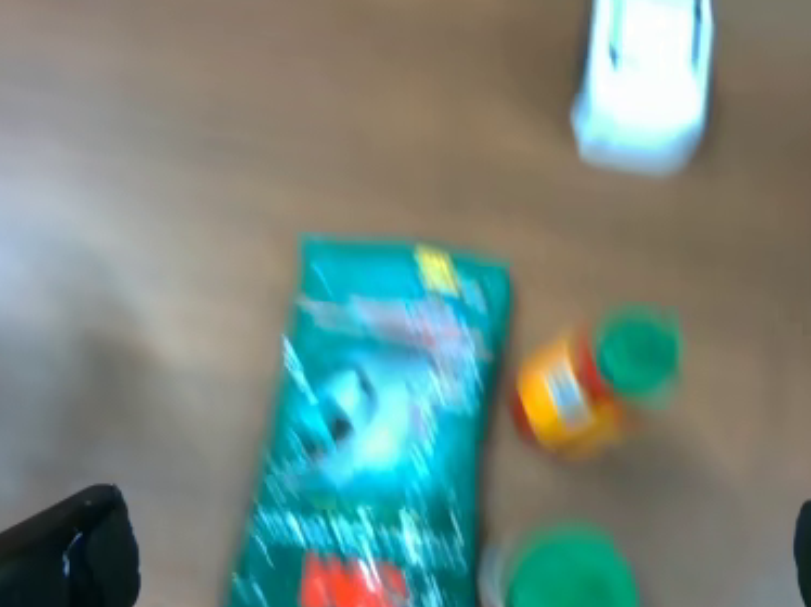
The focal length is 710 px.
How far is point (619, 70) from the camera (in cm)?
50.9
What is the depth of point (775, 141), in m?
0.599
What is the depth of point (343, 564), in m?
0.393
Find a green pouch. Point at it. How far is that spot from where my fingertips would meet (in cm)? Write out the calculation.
Where the fingertips would meet: at (470, 526), depth ≈ 9.5 cm
Green pouch: at (363, 471), depth ≈ 41.2 cm
Forward = object depth - fingertip depth = 41.2 - 9.5 = 31.7 cm
Right of the fingertips ≈ -6.6 cm
Down from the fingertips ≈ 8.0 cm
Total distance = √(forward² + right² + down²) = √(31.7² + (-6.6)² + 8.0²) = 33.4 cm
